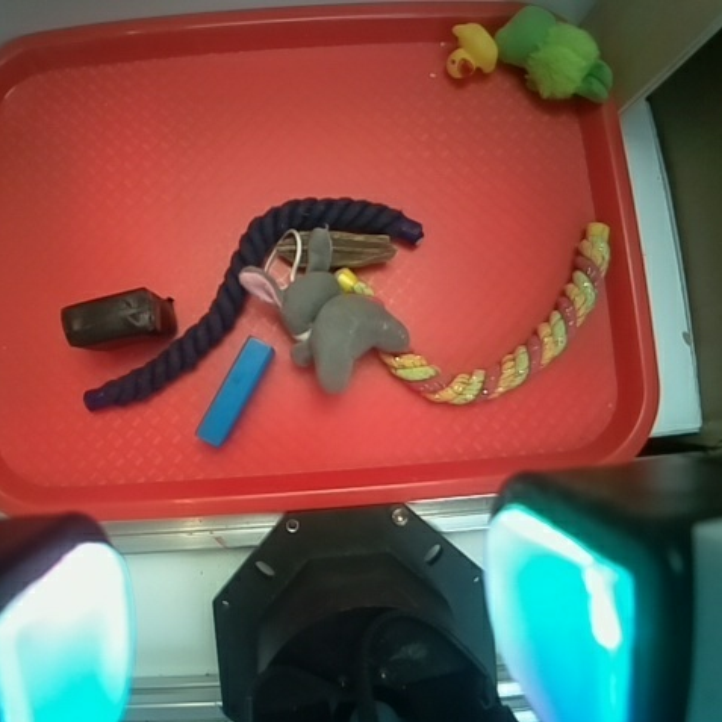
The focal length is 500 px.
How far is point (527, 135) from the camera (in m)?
0.310
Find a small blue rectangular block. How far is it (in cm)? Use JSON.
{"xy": [255, 356], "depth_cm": 27.2}
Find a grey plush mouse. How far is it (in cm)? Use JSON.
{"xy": [335, 326], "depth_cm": 25.1}
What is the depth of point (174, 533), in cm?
29.3
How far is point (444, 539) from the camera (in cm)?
27.3
